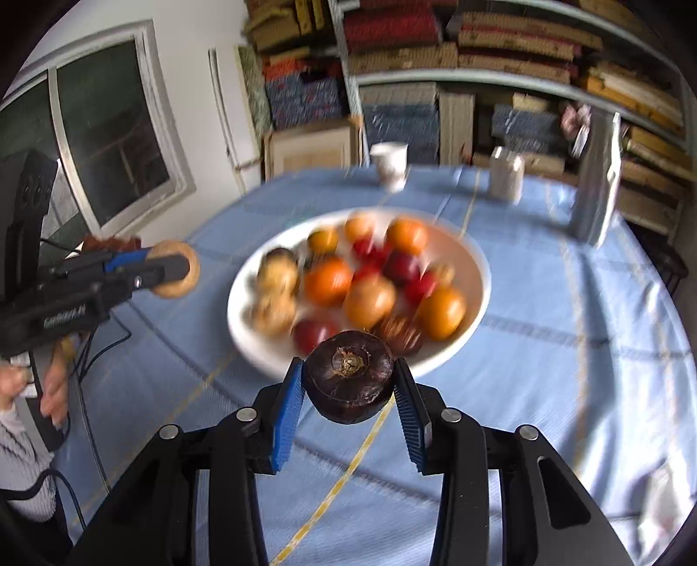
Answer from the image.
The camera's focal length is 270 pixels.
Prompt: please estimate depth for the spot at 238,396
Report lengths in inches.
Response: about 8.4 inches

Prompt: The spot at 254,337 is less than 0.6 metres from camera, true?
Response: yes

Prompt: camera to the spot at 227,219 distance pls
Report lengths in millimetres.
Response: about 523 millimetres

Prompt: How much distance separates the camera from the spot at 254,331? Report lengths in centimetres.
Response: about 23.4 centimetres

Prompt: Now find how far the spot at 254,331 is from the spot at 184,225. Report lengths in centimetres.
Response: about 130.5 centimetres

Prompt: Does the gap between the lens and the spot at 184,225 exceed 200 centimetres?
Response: no

